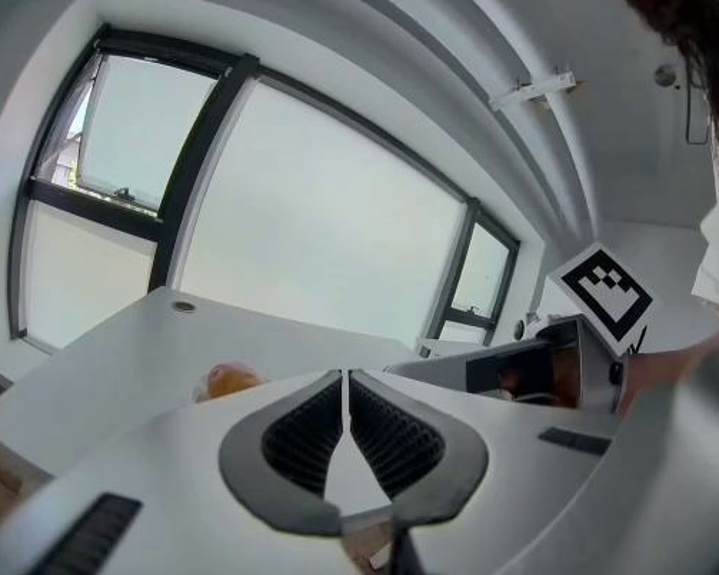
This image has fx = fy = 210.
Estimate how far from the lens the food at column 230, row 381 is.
238 millimeters
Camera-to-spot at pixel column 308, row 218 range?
1008 millimeters
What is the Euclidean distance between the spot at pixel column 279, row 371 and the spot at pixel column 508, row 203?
1680 millimeters
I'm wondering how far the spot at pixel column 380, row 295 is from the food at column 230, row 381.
1127 millimeters
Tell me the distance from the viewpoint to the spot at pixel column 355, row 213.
1116 millimeters
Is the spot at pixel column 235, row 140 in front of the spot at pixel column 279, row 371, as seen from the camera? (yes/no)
no
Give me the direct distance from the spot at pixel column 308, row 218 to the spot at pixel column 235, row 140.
509 millimeters
